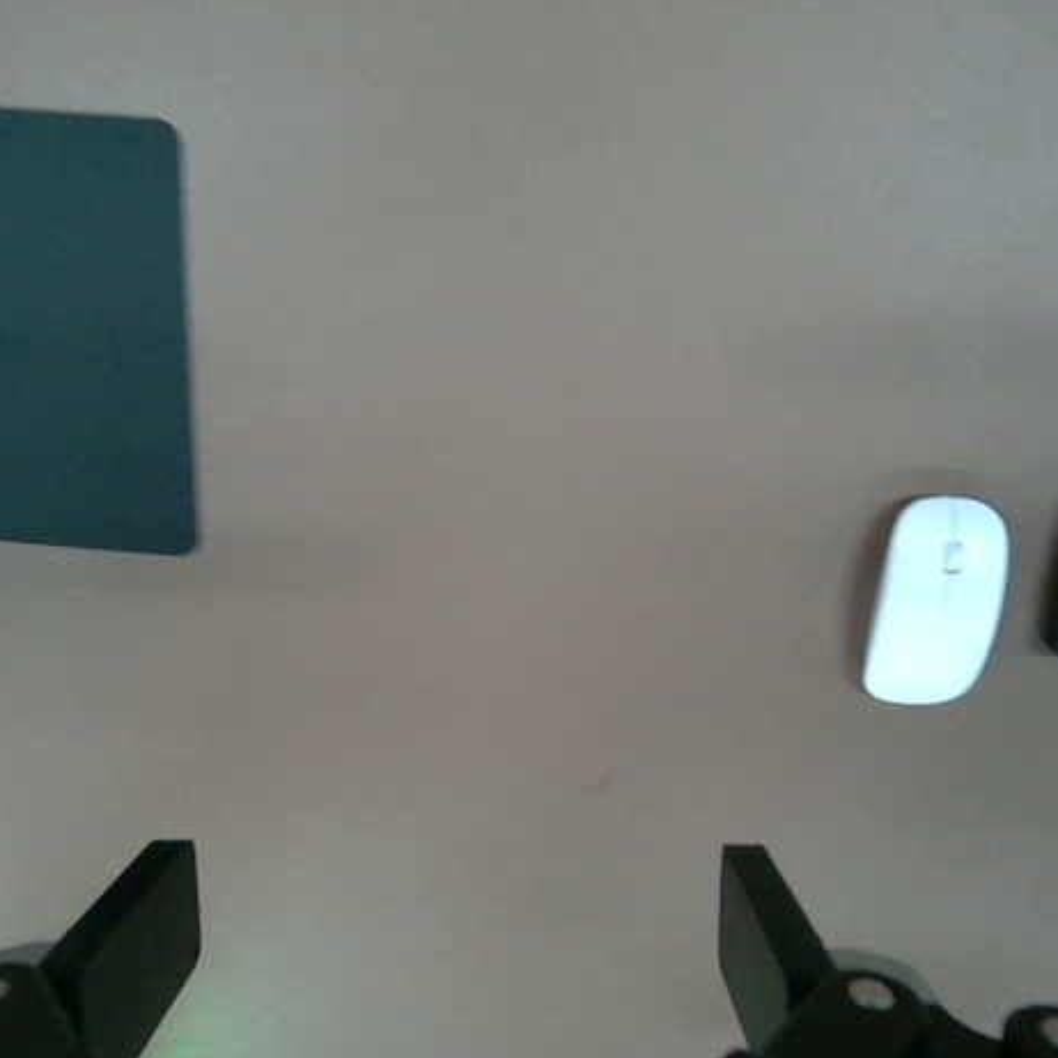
Confirm or deny: the mouse @ (944, 579) is wider than 3 centimeters. Reply YES or NO.
Answer:
YES.
Before I go further, how long is the mouse @ (944, 579) (cm)? Leave out the unit.
Answer:
11.1
Looking at this photo, what's the depth of the mouse @ (944, 579) (cm)? Leave out the unit.
Answer:
43.2
